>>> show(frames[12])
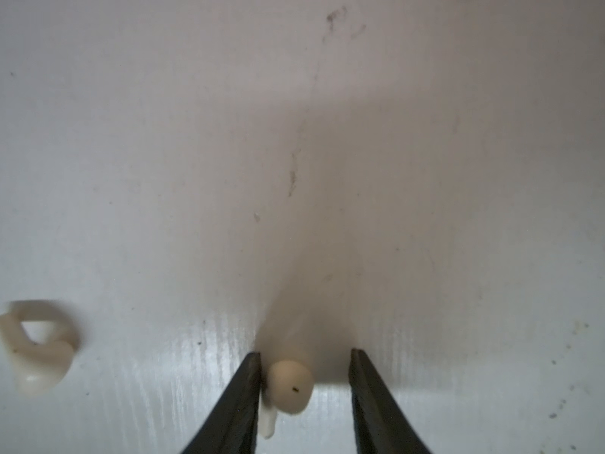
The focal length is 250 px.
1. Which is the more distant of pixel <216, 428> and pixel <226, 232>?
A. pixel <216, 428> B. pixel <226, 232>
B
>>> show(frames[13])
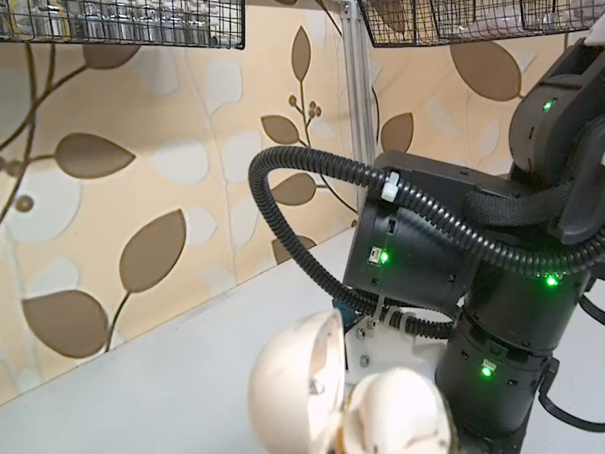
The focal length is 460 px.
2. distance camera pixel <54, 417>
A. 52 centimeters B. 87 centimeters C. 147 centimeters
A
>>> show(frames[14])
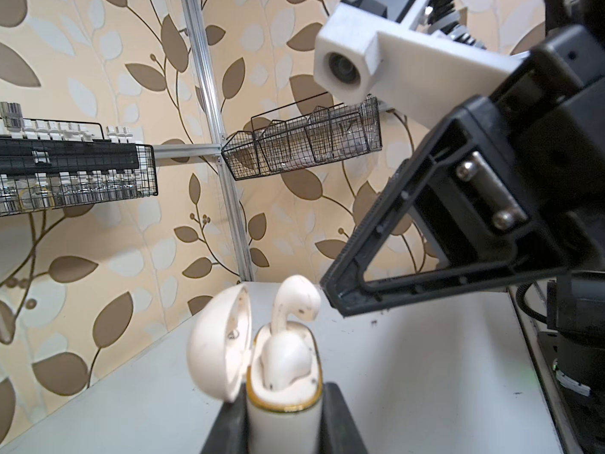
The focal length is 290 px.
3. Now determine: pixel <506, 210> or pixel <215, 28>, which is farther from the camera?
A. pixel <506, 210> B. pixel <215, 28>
B
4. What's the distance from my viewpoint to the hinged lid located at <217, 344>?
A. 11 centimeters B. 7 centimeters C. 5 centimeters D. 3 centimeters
B
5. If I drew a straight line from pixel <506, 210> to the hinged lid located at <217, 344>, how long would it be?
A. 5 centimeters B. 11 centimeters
B
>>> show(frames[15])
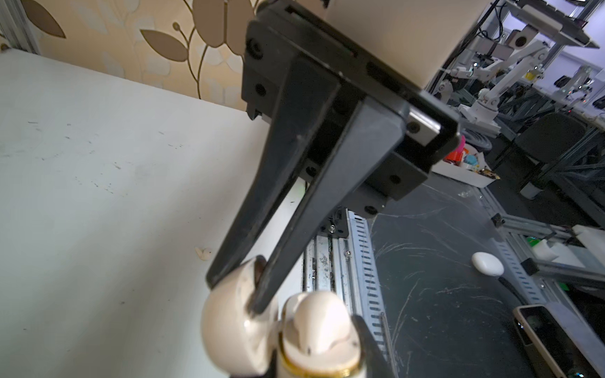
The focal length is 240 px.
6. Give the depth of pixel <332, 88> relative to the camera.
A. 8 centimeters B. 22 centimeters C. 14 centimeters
A
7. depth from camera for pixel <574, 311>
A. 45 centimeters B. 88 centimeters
A
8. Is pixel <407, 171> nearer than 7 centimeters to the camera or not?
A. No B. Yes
A
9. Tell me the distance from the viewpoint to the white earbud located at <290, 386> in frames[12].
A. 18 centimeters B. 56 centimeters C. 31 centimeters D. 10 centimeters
D
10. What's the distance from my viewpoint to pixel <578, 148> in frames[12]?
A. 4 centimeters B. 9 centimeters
B
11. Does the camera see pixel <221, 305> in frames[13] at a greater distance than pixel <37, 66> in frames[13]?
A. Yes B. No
A
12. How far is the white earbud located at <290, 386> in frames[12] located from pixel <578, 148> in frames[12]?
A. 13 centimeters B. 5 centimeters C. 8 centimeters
A
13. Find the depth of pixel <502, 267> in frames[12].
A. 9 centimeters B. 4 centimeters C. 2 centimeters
A
